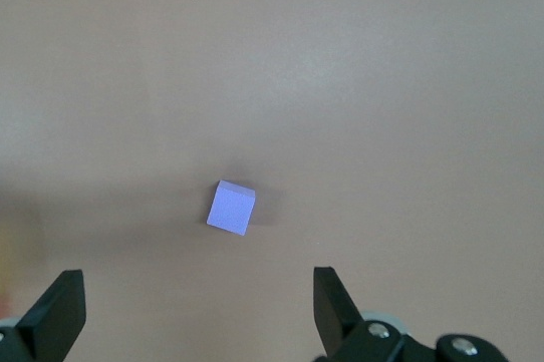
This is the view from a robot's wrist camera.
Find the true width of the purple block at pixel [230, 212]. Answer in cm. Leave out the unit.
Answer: 6
